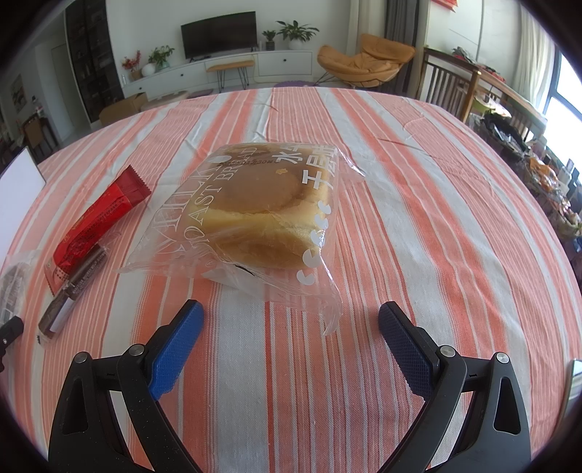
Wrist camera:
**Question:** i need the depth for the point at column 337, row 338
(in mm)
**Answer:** about 104 mm

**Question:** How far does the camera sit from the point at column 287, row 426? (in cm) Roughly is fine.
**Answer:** about 8 cm

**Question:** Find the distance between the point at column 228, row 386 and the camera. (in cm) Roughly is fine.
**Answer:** about 9 cm

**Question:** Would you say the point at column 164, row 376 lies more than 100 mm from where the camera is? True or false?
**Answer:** false

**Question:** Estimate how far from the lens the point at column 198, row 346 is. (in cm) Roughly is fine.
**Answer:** about 10 cm

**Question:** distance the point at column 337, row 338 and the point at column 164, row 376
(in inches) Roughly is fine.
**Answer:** about 3 in

